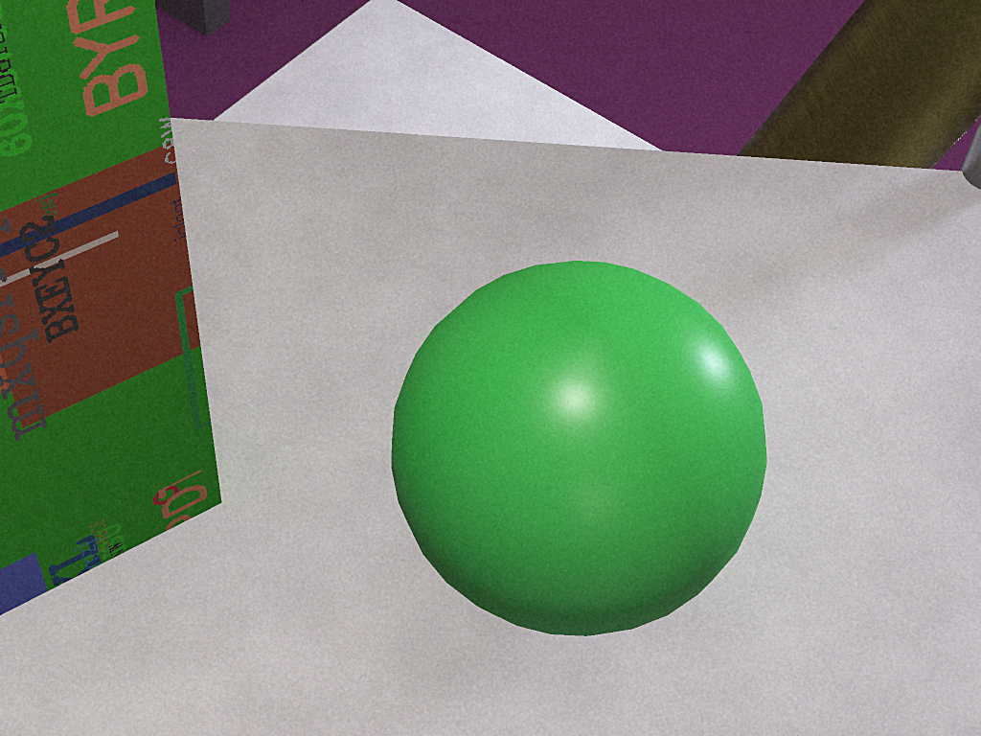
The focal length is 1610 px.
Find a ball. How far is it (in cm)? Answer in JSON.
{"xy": [579, 448], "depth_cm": 27.8}
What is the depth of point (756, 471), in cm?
29.7
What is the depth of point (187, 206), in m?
0.40
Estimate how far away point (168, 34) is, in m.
2.13
